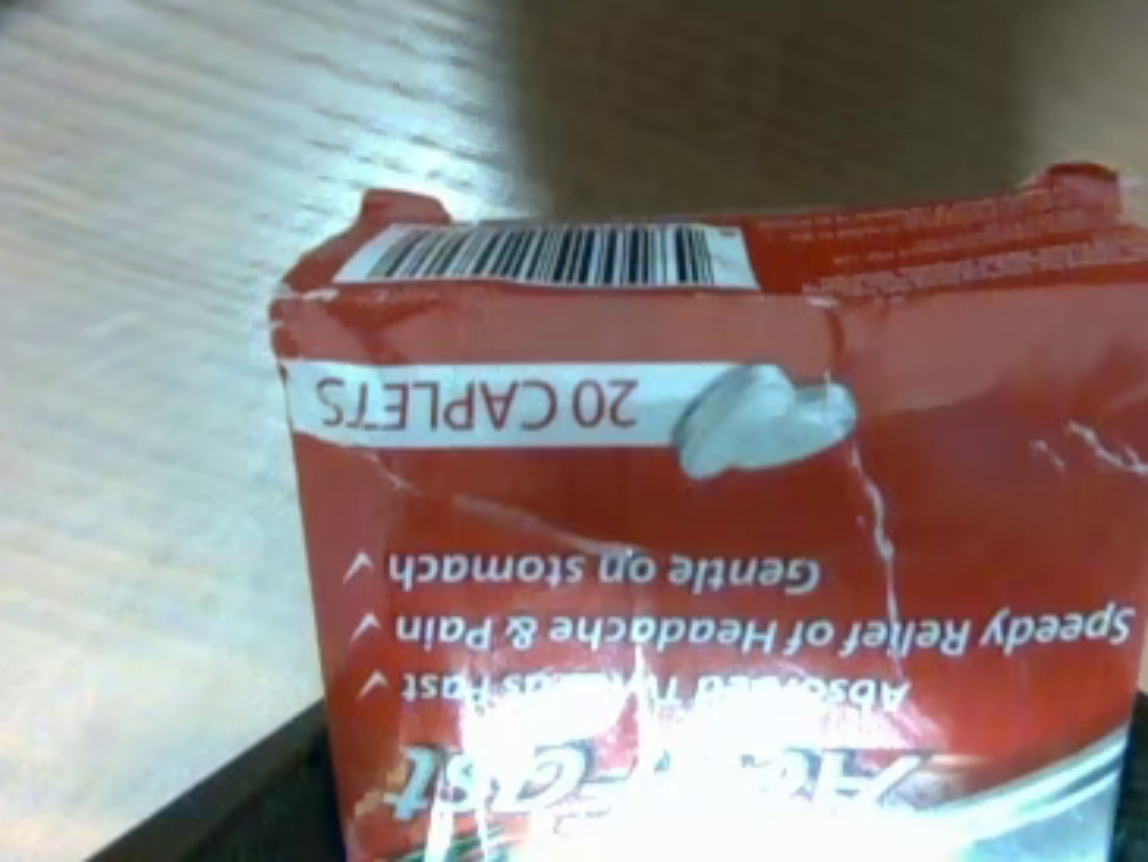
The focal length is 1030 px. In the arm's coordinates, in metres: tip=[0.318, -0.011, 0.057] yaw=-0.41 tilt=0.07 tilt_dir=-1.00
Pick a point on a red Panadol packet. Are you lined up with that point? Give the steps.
Red Panadol packet: pixel (740, 467)
Where the gripper would land: (698, 740)
Gap right in the picture ≈ 0.002 m
Gap up in the picture ≈ 0.037 m
Picture right, in the arm's axes = (cos(yaw), sin(yaw)) = (cos(-0.41), sin(-0.41)) = (0.917, -0.399)
Picture up, in the arm's axes = (-sin(yaw), cos(yaw)) = (0.399, 0.917)
Move = gap right * picture right + gap up * picture up = 0.002 * (0.917, -0.399) + 0.037 * (0.399, 0.917) = (0.017, 0.033) m
New position = tip + move = (0.318, -0.011) + (0.017, 0.033) = (0.335, 0.022) m
Length of the move = sqrt(0.017^2 + 0.033^2) = 0.037 m
Lined up (within 0.02 m)? 0.037 >= 0.02, so no
